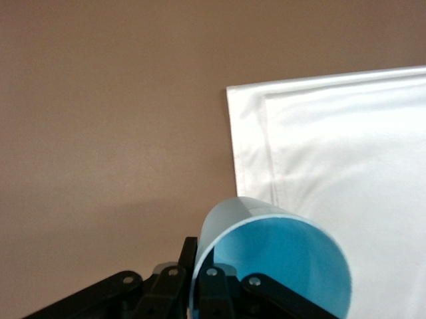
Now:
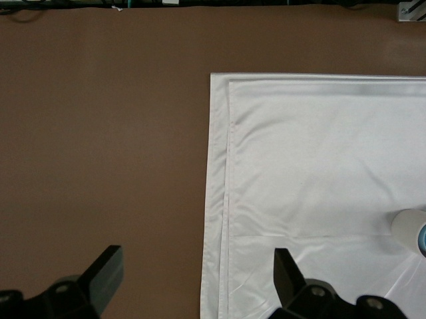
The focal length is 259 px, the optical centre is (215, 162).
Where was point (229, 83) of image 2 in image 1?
[263, 101]
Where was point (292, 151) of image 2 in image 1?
[391, 208]
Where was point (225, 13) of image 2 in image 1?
out of view
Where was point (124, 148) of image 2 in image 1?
[83, 245]
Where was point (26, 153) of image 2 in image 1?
out of view
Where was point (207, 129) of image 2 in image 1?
[233, 189]
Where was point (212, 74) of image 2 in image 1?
[231, 90]
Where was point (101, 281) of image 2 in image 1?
on the gripper
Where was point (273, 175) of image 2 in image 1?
[363, 256]
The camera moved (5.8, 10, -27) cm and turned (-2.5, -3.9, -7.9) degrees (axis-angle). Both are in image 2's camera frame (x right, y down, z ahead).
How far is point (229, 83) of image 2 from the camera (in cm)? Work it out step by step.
Match in image 1: (263, 101)
Lens distortion: small
Without the rotation = (263, 101) rotated by (2.5, 3.9, 7.9) degrees = (291, 97)
Parallax in x = 291 - 229 = 62 px
Pixels from centre = 291 - 215 = 76 px
Depth = (focal length × move right - pixels from centre × move ahead) / parallax = (259 × 5.8 - 76 × (-27)) / 62 = (1502.2 - (-2052)) / 62 = 3554.2 / 62 = 57.3 cm
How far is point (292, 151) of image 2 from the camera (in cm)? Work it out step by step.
Match in image 1: (391, 208)
Lens distortion: small
Without the rotation = (391, 208) rotated by (2.5, 3.9, 7.9) degrees = (409, 224)
Parallax in x = 409 - 292 = 117 px
Pixels from centre = 409 - 215 = 194 px
Depth = (focal length × move right - pixels from centre × move ahead) / parallax = (259 × 5.8 - 194 × (-27)) / 117 = (1502.2 - (-5238)) / 117 = 6740.2 / 117 = 57.6 cm
